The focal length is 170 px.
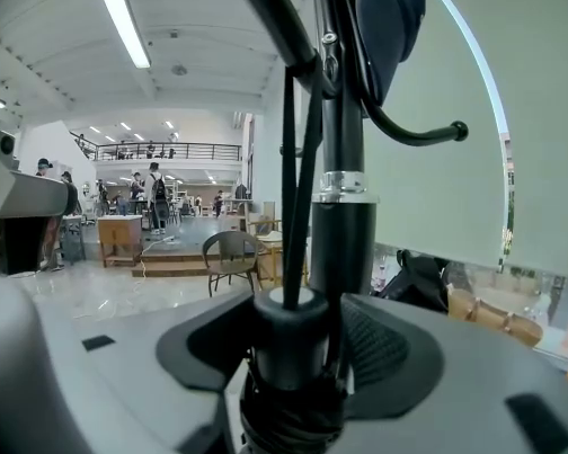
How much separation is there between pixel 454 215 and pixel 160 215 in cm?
415.8

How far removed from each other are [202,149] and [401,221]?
472.6 cm

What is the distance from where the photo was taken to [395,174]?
73.7 cm

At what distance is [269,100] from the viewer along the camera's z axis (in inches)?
88.45

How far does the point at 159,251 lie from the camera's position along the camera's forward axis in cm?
253.4

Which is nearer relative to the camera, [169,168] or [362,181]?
[362,181]

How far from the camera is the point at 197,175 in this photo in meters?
4.046

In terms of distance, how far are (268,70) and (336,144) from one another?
110.12 inches

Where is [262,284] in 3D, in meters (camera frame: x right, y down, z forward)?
(-0.243, 0.627, 1.833)

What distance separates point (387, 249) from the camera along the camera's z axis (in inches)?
32.49

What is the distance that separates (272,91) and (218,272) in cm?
253.4

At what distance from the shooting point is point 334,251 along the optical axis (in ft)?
0.345

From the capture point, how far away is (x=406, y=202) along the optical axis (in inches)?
27.31

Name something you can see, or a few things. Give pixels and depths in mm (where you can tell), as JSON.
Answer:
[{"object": "pole", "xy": [345, 162], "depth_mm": 103}, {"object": "folded black umbrella", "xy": [390, 10]}, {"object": "thin strap", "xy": [303, 174]}]

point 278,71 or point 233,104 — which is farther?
point 233,104

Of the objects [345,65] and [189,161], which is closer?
[345,65]

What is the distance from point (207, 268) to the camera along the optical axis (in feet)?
5.317

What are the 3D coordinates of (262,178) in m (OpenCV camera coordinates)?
(-0.371, -0.796, 2.746)
